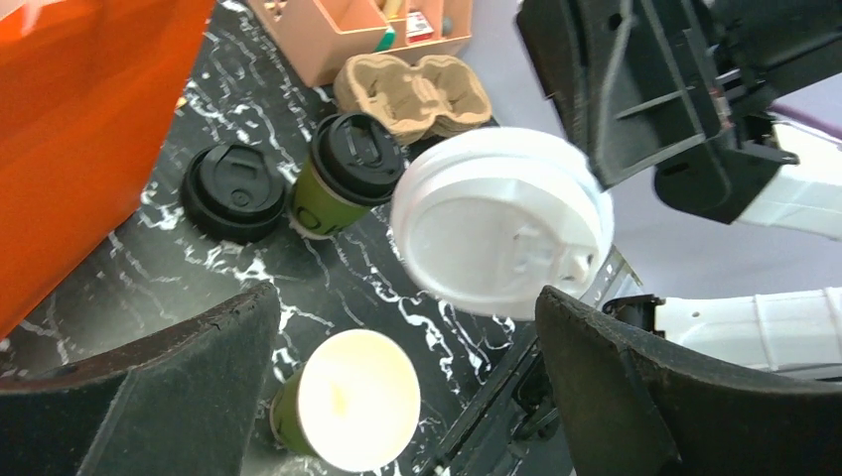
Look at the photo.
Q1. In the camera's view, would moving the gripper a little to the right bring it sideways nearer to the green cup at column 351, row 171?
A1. no

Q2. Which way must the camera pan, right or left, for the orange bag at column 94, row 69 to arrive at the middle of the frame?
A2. left

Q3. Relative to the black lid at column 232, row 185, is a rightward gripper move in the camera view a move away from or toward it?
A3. away from

